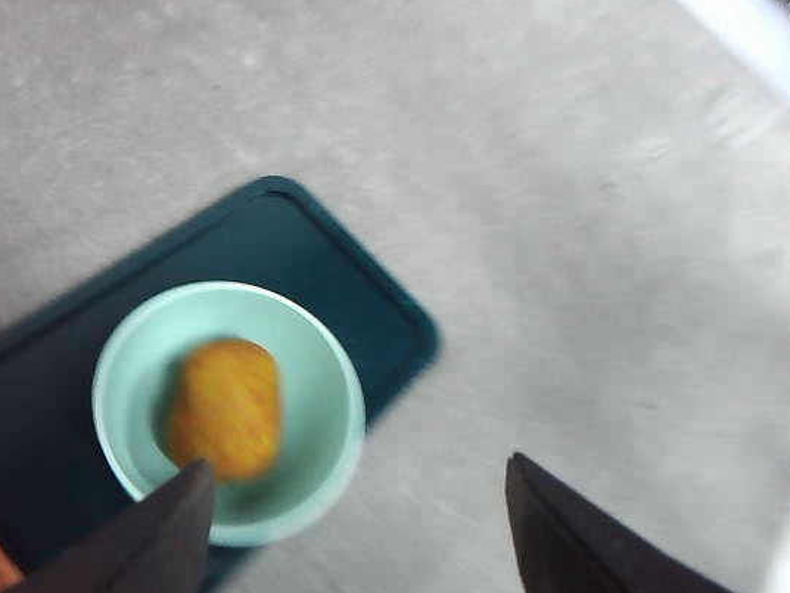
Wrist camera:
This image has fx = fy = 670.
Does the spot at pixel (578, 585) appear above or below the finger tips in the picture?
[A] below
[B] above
A
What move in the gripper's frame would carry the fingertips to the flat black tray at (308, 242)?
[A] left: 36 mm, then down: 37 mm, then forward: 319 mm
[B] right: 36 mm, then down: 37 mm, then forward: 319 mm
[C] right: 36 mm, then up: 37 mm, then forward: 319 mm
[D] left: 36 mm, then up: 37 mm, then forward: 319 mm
A
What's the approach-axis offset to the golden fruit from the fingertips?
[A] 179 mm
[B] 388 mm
A
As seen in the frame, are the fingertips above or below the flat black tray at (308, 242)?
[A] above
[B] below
B
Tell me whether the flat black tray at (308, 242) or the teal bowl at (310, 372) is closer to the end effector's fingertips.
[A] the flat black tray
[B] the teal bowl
B
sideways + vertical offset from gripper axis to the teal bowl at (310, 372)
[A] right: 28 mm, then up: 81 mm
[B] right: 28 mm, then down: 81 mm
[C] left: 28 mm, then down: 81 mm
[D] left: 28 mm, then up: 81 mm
C
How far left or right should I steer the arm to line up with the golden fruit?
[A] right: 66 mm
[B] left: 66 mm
B
